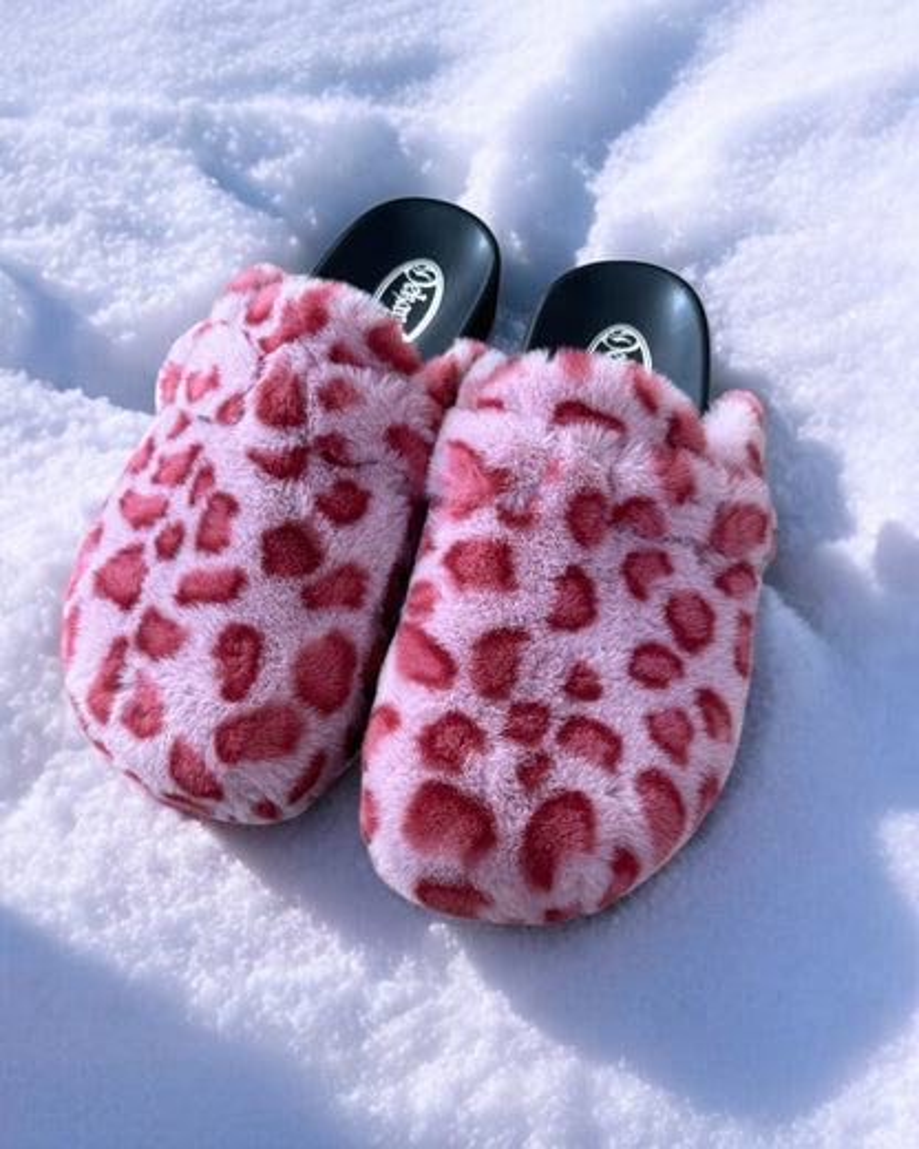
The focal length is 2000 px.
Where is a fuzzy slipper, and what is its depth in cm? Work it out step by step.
Position in the image: (568, 639)
Edges: (489, 918), (643, 370)
Size in pixels = √((643 − 489)² + (918 − 370)²) = 569 px
Physical size ≈ 18.5 cm
Distance = focal length × physical size ÷ size in pixels = 2000 × 18.5 ÷ 569 = 65.0 cm
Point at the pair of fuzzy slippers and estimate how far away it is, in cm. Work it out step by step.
Position in the image: (427, 586)
Edges: (129, 460), (738, 719)
Size in pixels = √((738 − 129)² + (719 − 460)²) = 662 px
Physical size ≈ 21.8 cm
Distance = focal length × physical size ÷ size in pixels = 2000 × 21.8 ÷ 662 = 65.9 cm
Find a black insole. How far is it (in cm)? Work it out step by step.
Position in the image: (423, 268)
Edges: (347, 230), (493, 308)
Size in pixels = √((493 − 347)² + (308 − 230)²) = 166 px
Physical size ≈ 6.5 cm
Distance = focal length × physical size ÷ size in pixels = 2000 × 6.5 ÷ 166 = 78.3 cm
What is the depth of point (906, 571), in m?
0.713
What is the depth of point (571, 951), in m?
0.651
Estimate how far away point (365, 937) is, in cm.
65.6
